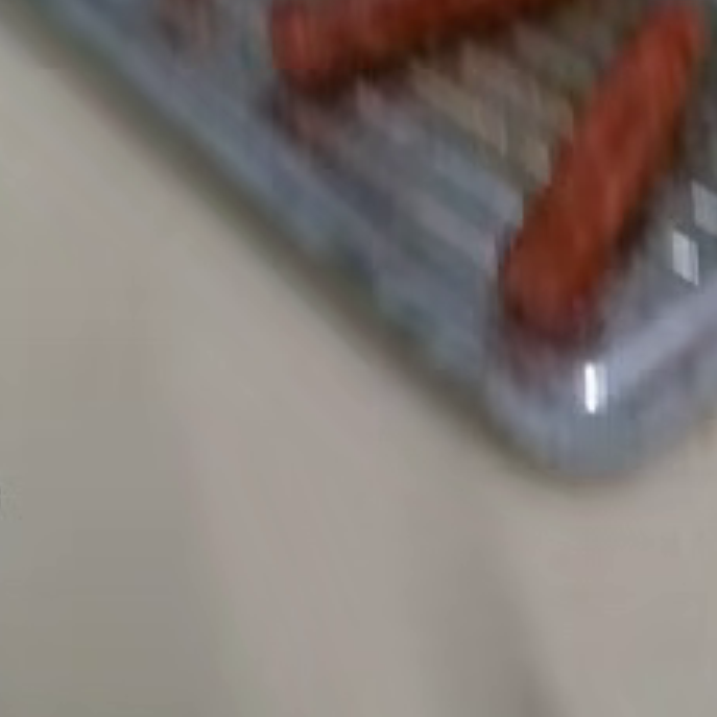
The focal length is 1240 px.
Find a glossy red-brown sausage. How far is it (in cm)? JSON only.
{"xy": [612, 161], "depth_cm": 23.2}
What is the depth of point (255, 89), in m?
0.273
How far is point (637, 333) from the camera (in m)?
0.224
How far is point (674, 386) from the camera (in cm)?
22.0
